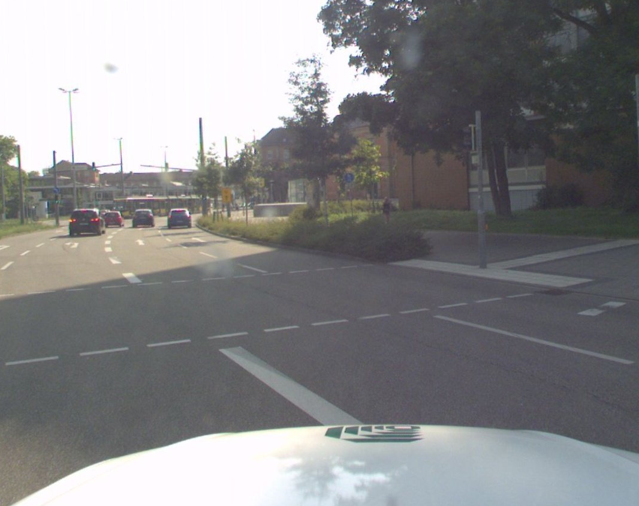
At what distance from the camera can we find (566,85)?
16840 mm

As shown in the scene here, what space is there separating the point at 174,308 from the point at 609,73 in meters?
14.1

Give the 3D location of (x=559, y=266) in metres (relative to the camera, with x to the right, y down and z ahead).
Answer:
(5.25, 0.27, 12.30)

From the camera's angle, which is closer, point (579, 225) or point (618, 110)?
point (618, 110)

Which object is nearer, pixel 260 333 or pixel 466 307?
pixel 260 333

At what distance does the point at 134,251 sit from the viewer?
926 inches

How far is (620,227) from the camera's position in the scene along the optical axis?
17044 mm

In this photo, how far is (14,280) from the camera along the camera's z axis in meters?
14.4

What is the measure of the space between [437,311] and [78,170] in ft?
183

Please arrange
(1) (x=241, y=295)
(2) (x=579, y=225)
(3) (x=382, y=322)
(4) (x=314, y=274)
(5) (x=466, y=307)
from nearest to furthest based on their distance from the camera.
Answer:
(3) (x=382, y=322) < (5) (x=466, y=307) < (1) (x=241, y=295) < (4) (x=314, y=274) < (2) (x=579, y=225)

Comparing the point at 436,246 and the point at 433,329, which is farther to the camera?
the point at 436,246

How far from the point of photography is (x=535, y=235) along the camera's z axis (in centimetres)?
1852

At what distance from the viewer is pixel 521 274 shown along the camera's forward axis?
11.7 m

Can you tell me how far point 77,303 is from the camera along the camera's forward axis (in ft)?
34.3

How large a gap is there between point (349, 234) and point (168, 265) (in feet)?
17.1

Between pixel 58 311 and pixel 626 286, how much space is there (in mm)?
9346

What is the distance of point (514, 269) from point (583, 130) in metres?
7.90

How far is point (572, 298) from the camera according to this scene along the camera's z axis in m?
8.93

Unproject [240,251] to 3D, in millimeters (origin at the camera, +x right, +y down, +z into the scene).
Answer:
(-2772, -81, 21553)

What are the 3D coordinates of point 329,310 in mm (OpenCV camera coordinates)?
(196, 831, 8881)

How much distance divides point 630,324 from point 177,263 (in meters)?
13.4

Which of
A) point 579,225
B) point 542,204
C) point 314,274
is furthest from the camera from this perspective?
point 542,204

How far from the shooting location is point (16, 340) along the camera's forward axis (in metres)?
7.54
